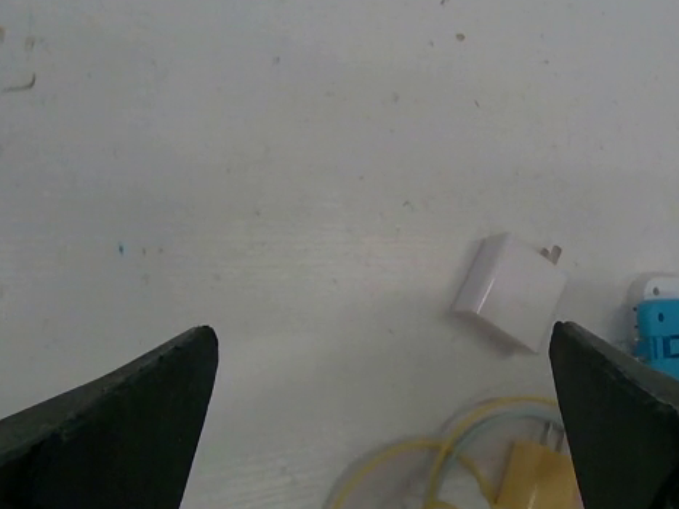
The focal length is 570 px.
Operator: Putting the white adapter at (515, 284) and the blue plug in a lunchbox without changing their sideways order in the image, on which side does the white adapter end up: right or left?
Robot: left
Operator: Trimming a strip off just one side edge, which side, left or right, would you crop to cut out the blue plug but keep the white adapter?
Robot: right
